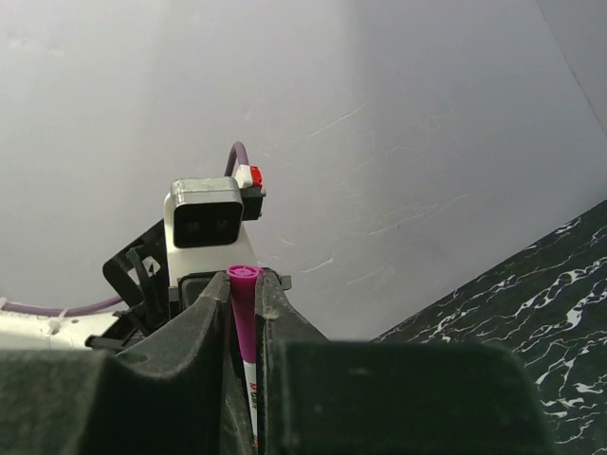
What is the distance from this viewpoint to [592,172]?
675 millimetres

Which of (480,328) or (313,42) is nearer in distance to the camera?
(480,328)

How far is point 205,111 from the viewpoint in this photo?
0.63 metres

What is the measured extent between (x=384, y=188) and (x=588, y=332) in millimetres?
323

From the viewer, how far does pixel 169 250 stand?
0.844 ft

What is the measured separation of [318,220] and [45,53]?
19.78 inches

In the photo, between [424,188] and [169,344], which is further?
[424,188]

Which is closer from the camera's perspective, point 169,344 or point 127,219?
point 169,344

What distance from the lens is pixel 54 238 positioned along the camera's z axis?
67.1 cm

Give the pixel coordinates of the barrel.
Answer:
(251, 399)

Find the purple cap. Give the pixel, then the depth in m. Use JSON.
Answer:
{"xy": [245, 299], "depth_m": 0.131}

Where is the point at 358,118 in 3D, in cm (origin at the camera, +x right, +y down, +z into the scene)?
(8.3, -16.8, 64.3)

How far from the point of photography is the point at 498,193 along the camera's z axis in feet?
2.22

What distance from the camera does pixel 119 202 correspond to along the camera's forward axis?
0.66m

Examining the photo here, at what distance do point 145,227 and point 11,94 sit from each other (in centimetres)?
29.8

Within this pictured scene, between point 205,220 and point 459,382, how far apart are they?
22.3cm

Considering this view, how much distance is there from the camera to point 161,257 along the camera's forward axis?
30.1 cm

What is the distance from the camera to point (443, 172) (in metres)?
0.67

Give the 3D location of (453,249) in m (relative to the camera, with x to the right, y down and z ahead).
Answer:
(0.244, 0.037, 0.697)
